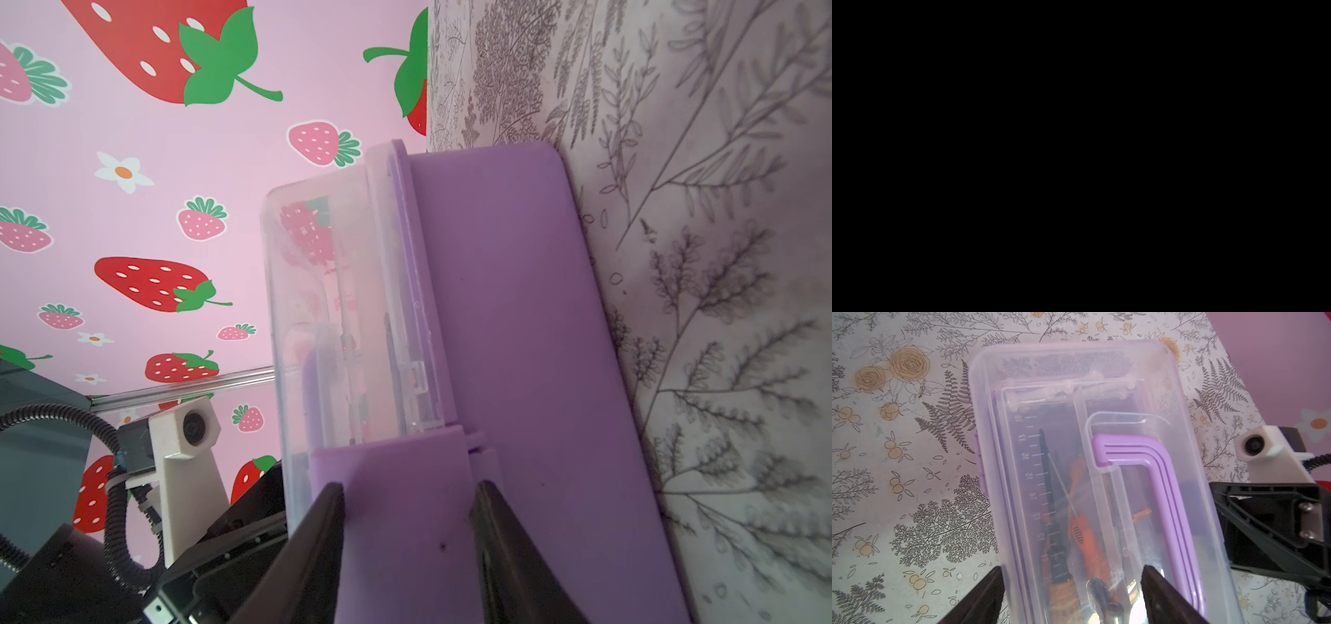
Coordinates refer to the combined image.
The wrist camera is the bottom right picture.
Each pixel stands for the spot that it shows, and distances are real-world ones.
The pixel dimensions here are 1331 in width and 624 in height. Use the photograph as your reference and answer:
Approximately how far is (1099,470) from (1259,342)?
457 mm

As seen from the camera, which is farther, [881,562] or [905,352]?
[905,352]

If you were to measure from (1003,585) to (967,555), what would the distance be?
0.134 metres

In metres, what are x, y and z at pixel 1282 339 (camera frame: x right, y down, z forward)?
(0.361, -0.220, 0.303)

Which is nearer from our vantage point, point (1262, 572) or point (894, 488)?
point (1262, 572)

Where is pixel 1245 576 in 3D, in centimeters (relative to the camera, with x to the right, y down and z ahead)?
(26.7, 14.6, 27.0)

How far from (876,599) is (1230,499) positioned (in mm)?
340

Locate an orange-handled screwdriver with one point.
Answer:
[1085,539]

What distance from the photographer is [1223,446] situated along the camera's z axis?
0.956 ft

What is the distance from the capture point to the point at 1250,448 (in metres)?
0.191

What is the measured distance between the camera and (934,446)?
20.0 centimetres

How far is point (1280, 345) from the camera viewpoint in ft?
1.012

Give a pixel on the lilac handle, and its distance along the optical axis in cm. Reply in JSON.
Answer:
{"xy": [1155, 479], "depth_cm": 11.3}

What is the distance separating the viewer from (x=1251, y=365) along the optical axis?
1.136 feet

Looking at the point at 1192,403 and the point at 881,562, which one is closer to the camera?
the point at 881,562

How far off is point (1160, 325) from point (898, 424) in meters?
0.400

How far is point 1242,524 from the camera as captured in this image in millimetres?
137

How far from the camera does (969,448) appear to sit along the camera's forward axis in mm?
207

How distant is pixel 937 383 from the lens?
208mm

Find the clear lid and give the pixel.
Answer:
(1047, 379)
